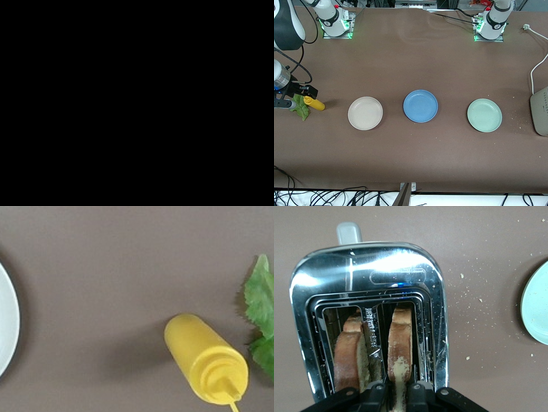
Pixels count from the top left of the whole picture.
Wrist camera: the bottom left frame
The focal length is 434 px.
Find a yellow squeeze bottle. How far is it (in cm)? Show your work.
Location: (206, 357)
Endpoints: (204, 400), (245, 360)
Apparent size = sqrt((245 - 204)**2 + (400 - 360)**2) = 57 px
Real size ~ 4.5 cm
Distance from the camera = focal length * real size / apparent size = 434 * 4.5 / 57 = 34.3 cm
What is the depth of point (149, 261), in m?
0.47
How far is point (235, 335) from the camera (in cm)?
48.2
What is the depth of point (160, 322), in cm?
47.6
